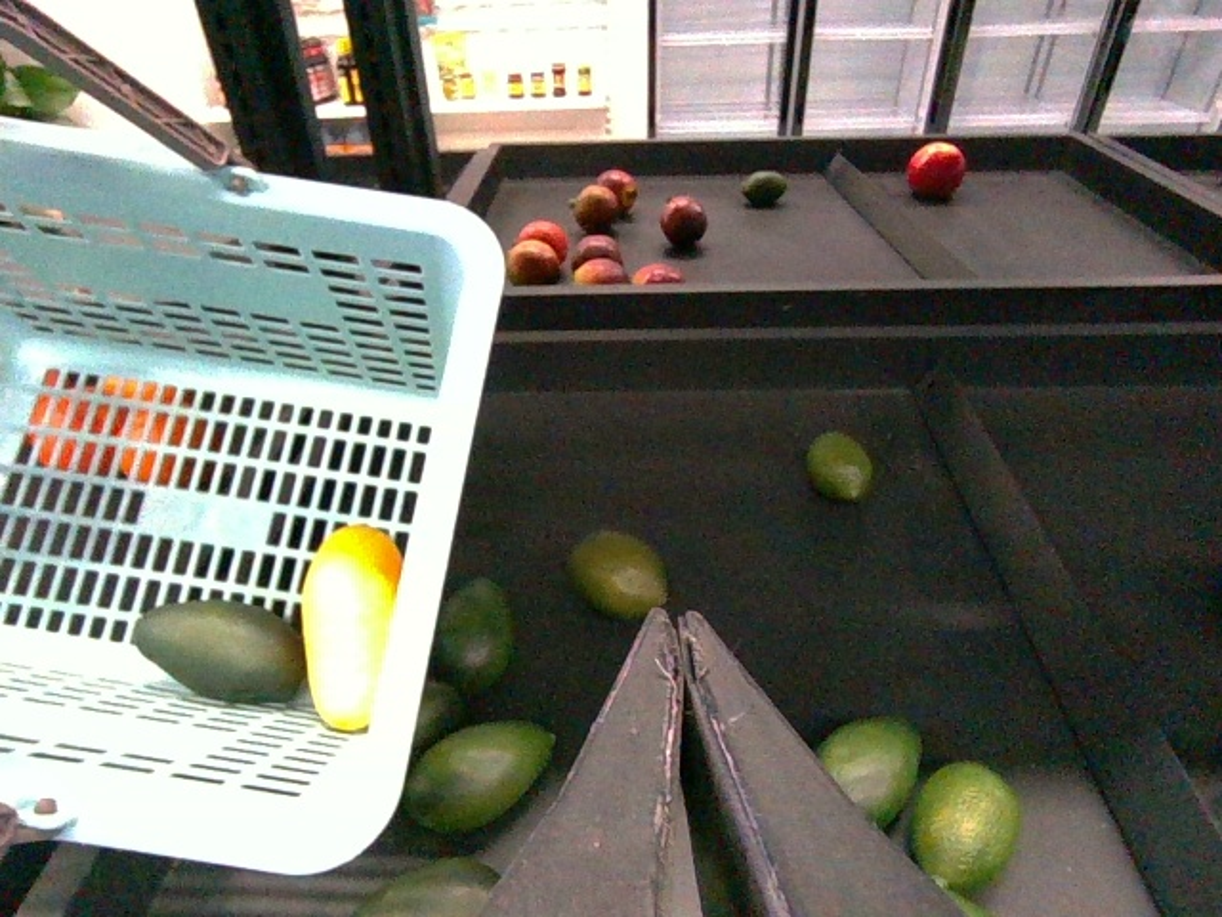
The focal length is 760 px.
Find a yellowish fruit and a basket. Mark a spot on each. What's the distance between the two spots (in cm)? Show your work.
Yellowish fruit: at (354, 572), depth: about 43.1 cm
Basket: at (308, 323), depth: about 45.6 cm
Gap across the image: about 15.0 cm
Depth gap = 45.6 - 43.1 = 2.5 cm
Total distance = sqrt(gap across the image^2 + depth gap^2) = sqrt(15.0^2 + 2.5^2) = 15.2 cm
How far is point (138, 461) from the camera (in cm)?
51.3
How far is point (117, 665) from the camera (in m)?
0.475
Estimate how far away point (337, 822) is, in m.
0.276
